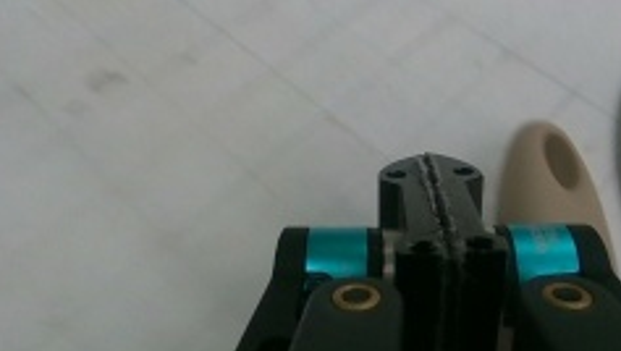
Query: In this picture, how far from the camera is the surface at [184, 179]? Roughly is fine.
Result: Around 13cm.
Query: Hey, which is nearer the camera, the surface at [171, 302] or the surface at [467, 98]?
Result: The surface at [171, 302].
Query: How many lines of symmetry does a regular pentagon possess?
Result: A regular pentagon possesses five lines of symmetry.
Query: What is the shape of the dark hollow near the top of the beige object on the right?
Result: Oval.
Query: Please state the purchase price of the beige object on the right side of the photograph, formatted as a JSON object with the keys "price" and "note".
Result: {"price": null, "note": "The purchase price cannot be determined from the photograph."}
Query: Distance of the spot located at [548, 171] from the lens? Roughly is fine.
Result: Around 9cm.
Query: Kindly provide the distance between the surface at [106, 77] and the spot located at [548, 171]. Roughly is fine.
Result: Around 11cm.
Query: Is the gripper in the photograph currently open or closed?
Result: It is closed.
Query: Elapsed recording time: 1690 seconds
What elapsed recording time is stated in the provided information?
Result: 1690 seconds.
